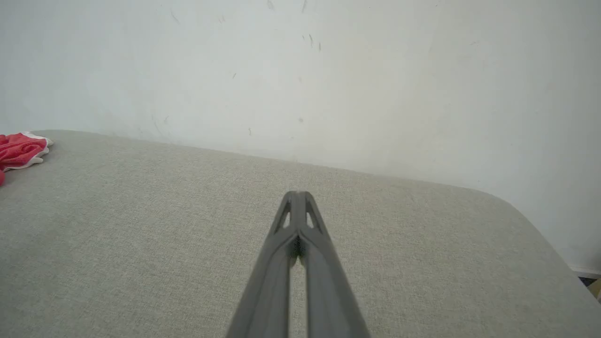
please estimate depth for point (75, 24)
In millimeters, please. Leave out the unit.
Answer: 488
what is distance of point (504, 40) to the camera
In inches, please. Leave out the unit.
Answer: 14.7
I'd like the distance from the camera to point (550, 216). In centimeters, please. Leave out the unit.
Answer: 54.4
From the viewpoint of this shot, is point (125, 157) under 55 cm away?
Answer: yep
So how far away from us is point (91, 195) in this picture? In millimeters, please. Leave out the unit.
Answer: 308
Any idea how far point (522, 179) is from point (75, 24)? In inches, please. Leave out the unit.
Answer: 42.0
